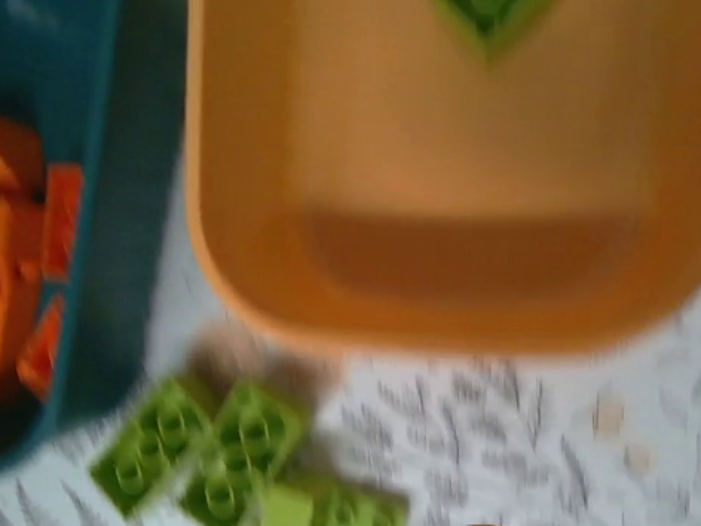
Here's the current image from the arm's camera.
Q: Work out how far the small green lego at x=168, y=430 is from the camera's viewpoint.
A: 251 millimeters
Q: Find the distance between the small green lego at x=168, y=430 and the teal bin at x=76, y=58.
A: 187 millimeters
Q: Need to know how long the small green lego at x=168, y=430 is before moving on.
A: 66 millimeters
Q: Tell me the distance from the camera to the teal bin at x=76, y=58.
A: 280 millimeters
